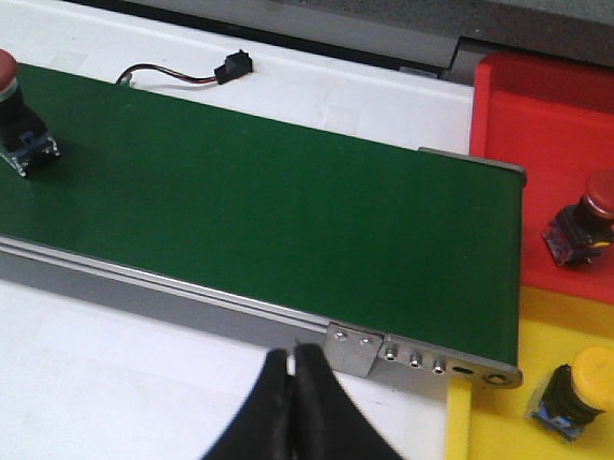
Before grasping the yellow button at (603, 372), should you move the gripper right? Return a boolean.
True
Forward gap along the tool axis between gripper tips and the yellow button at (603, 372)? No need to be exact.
6 in
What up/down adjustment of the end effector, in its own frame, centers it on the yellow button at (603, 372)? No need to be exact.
4 in down
